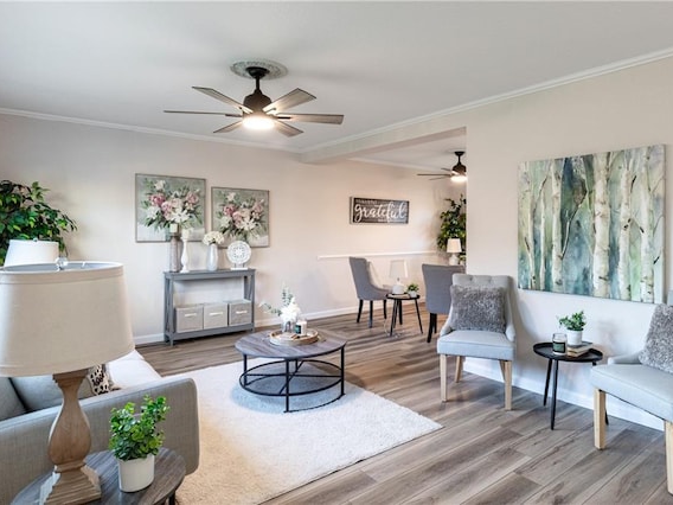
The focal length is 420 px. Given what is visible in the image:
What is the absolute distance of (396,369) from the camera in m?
4.20

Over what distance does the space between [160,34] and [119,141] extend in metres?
2.70

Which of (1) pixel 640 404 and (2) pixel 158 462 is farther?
(1) pixel 640 404

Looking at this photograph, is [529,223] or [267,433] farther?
[529,223]

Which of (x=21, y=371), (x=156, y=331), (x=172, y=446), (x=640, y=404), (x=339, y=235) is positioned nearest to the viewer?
(x=21, y=371)

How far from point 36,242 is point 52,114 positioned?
6.05 feet

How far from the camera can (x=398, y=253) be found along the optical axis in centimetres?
778

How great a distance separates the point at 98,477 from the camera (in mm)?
1382

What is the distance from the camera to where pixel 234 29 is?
2.55m

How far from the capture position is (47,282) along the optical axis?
43.5 inches

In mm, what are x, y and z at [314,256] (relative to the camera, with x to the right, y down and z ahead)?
(-351, 67, 6645)

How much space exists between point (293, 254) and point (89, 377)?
462 centimetres

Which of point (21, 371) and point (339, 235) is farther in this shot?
point (339, 235)

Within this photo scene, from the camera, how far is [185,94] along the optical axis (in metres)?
3.75

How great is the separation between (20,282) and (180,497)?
1.59 metres

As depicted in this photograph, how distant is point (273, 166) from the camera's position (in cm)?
614

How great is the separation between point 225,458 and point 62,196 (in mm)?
3659

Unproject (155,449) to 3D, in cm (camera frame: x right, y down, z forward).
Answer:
(-59, 65, 136)

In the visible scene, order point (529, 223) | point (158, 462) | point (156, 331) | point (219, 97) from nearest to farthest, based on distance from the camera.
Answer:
point (158, 462), point (219, 97), point (529, 223), point (156, 331)

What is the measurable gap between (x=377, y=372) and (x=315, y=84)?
273 cm

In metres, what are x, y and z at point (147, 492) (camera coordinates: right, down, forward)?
(-0.60, 0.76, 1.32)

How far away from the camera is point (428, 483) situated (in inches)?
90.9

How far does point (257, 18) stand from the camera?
242 centimetres
